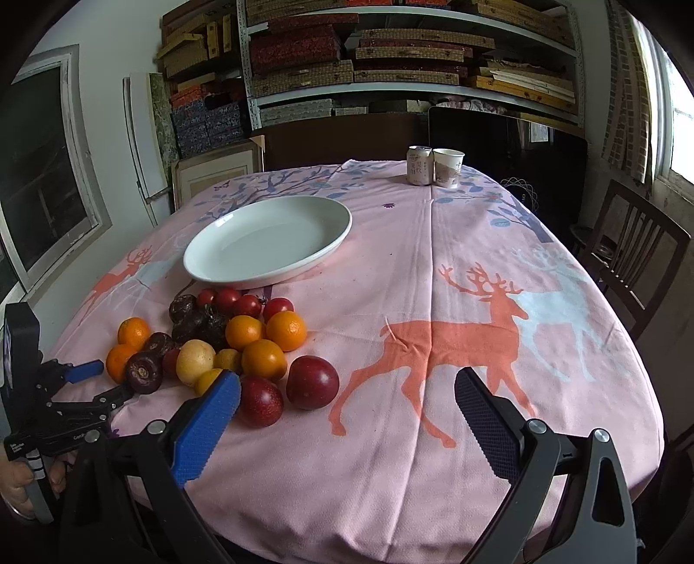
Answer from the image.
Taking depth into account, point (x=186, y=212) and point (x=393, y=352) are 25.0 inches apart.
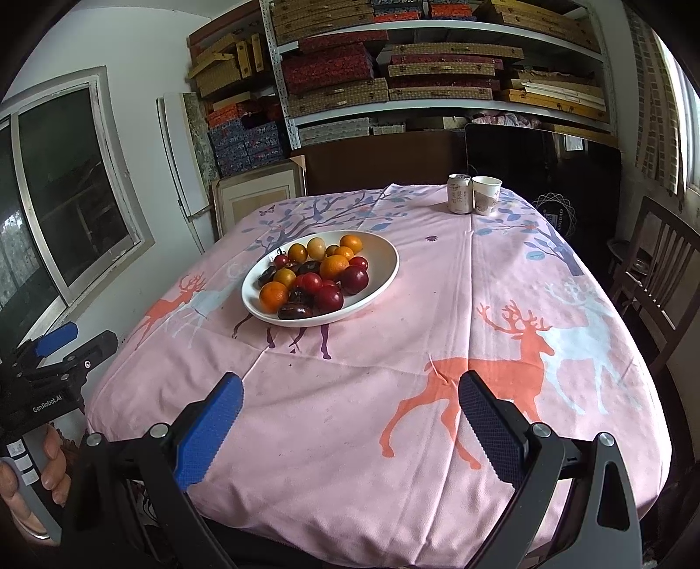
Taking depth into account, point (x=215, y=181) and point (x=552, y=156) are 78.1 inches apart.
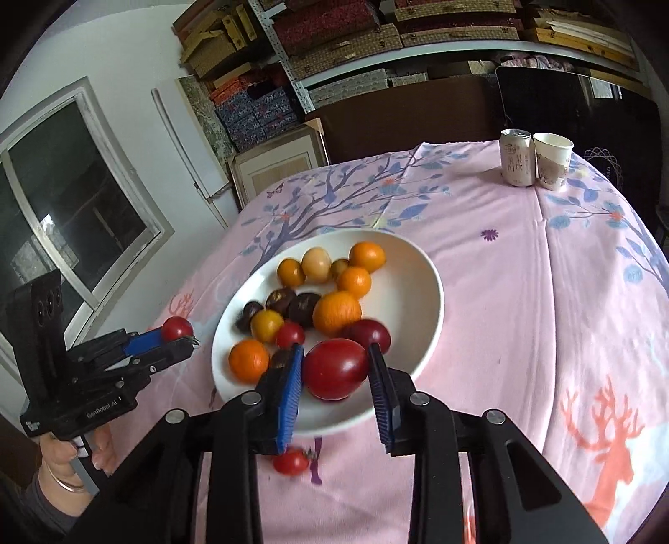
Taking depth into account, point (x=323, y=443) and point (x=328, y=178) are 22.3 inches apart.
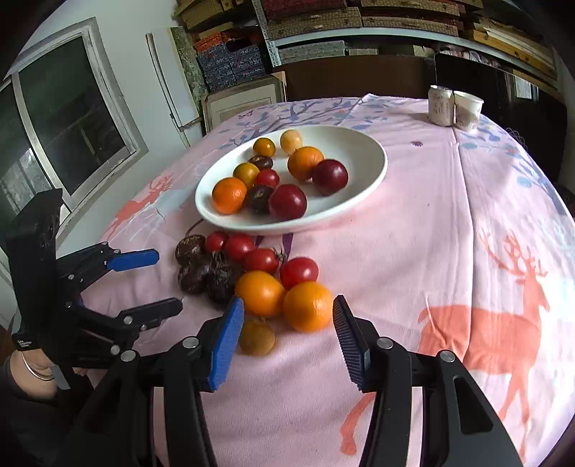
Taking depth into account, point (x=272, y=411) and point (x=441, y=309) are 5.7 inches apart.
